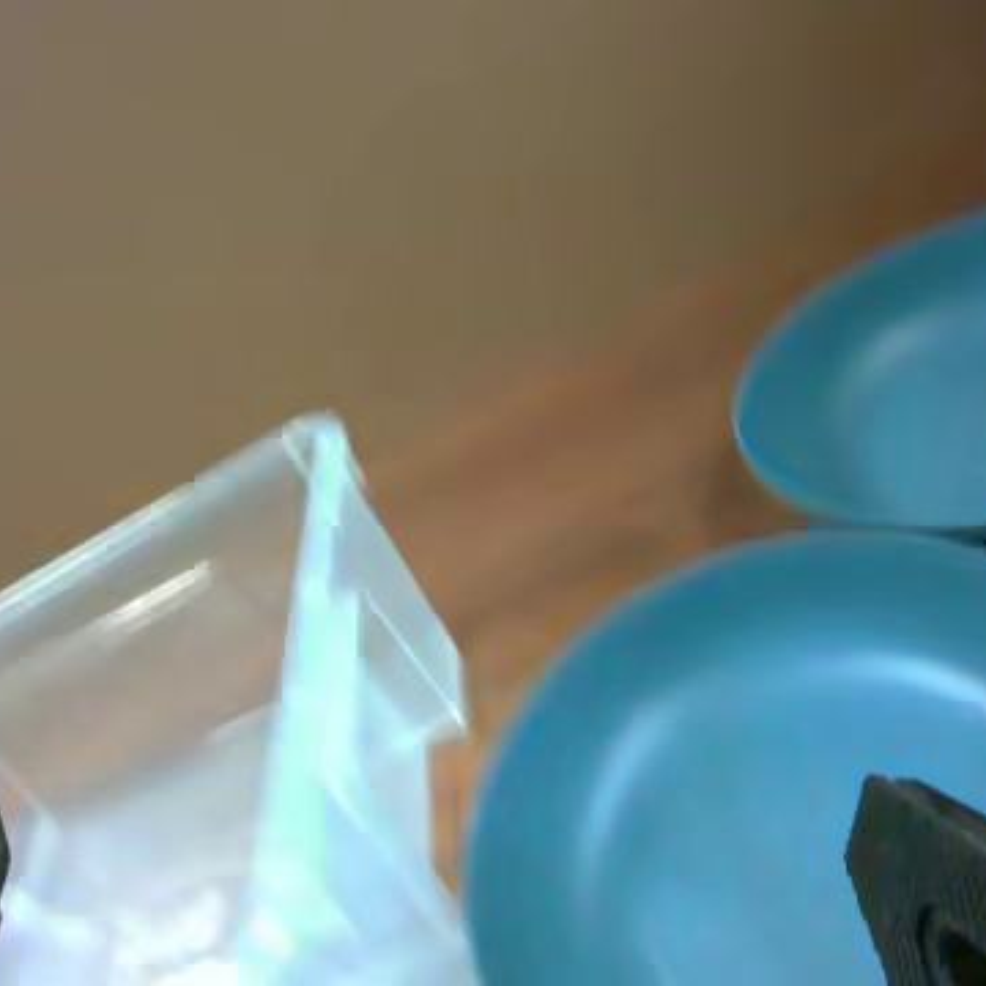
To center on the container @ [198, 688], the arm must translate left.
The distance from the fingertips to the blue bowl @ [844, 655] is 25.3 centimeters.
The approach depth from the fingertips to the container @ [198, 688] is about 30.7 centimeters.
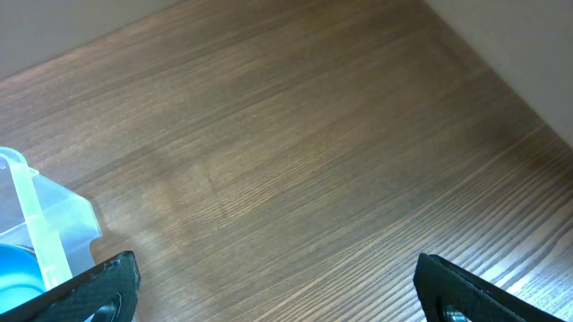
To center on the blue bowl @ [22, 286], the arm must translate left.
The approach depth from the fingertips to the blue bowl is about 15.9 centimeters.
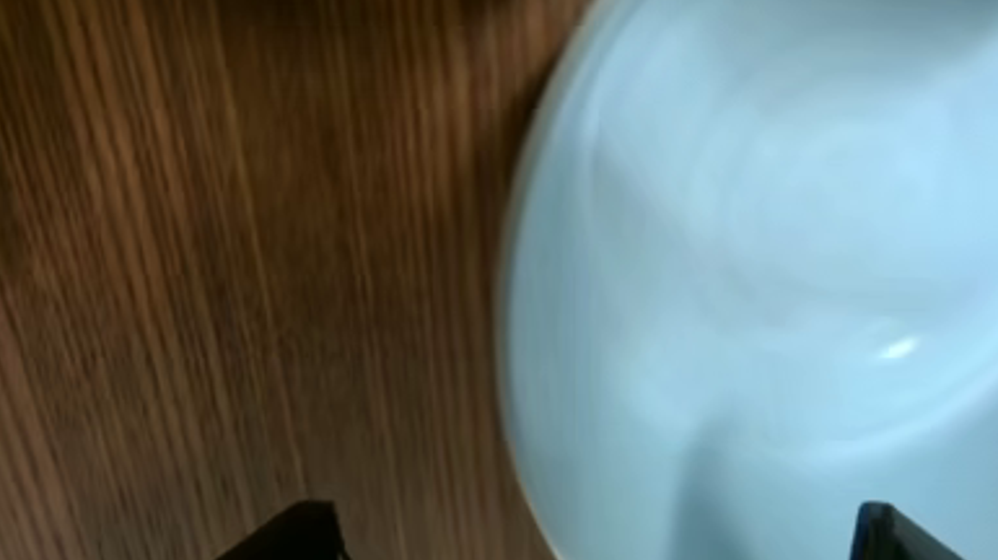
To center on the white bowl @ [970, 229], the arm must translate right.
The approach depth from the fingertips to the white bowl is about 6.0 centimeters.
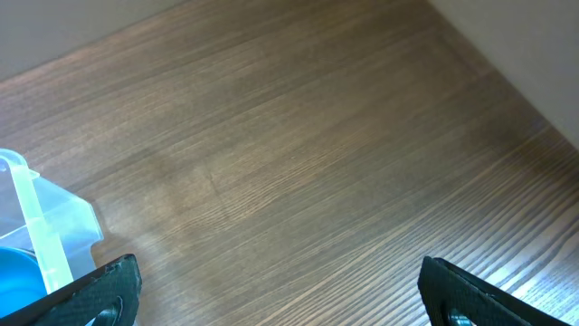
To center on the container @ [49, 223], the arm must translate left.
The approach depth from the fingertips to the container @ [49, 223] is about 14.8 centimeters.
